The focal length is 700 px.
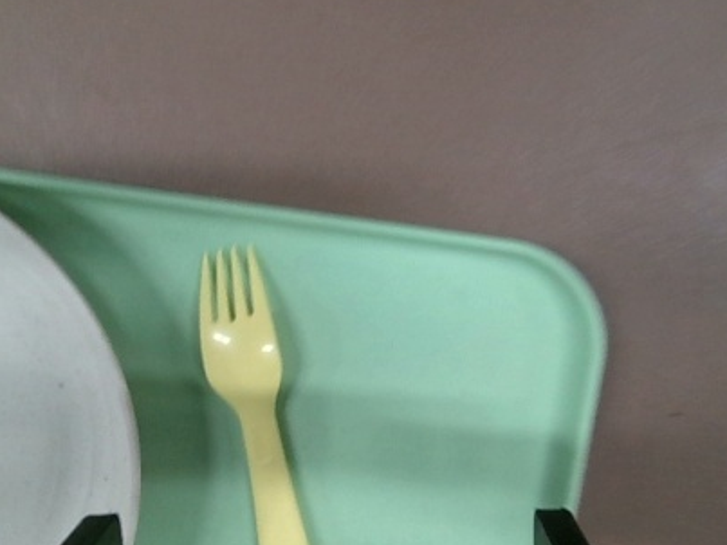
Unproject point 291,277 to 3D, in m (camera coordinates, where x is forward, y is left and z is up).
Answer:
(0.237, 0.024, -0.002)

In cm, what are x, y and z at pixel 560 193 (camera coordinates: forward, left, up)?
(23.0, -6.5, 2.6)

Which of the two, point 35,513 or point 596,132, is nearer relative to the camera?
point 596,132

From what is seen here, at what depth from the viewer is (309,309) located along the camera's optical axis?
0.237 m

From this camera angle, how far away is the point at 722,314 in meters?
0.230

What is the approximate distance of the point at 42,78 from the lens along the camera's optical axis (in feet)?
0.784

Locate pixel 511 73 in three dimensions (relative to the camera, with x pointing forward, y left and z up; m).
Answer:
(0.227, -0.048, 0.065)

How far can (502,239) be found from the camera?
0.229 m

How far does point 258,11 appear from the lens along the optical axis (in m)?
0.231

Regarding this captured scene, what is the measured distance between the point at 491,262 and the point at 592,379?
0.050m

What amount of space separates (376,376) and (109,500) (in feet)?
0.341

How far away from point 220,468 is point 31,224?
10.7cm

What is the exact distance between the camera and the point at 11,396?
0.810 ft

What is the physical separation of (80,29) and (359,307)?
133mm

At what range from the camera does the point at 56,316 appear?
0.242 m

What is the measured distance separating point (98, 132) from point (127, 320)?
65 mm

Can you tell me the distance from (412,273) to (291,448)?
0.074 metres

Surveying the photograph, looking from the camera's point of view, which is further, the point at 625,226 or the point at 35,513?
the point at 35,513

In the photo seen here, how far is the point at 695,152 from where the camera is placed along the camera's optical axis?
0.739 ft

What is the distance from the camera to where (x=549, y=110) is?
227 millimetres
